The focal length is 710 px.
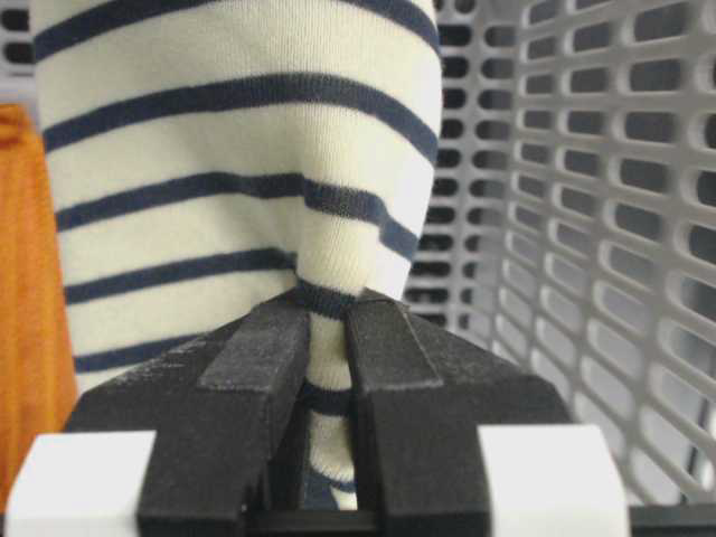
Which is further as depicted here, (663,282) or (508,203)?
(508,203)

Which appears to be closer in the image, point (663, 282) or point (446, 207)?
point (663, 282)

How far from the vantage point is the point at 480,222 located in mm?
358

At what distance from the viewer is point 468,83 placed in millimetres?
330

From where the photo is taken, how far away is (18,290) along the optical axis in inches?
10.24

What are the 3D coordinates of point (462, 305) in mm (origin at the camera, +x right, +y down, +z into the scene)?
(61, 22, 370)

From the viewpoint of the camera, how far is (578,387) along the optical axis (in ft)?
0.898

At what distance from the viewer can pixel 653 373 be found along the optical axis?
0.222 metres

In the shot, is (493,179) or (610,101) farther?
(493,179)

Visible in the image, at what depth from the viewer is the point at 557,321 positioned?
0.293 metres

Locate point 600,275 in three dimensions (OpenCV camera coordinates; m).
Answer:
(0.091, 0.004, 0.255)

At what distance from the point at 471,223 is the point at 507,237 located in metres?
0.024

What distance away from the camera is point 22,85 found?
9.97 inches

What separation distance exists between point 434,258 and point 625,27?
16.0 cm

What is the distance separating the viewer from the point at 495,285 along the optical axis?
1.164 feet

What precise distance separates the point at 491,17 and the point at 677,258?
16.0 cm

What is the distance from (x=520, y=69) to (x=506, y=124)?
3.1cm

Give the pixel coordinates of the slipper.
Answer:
(223, 145)
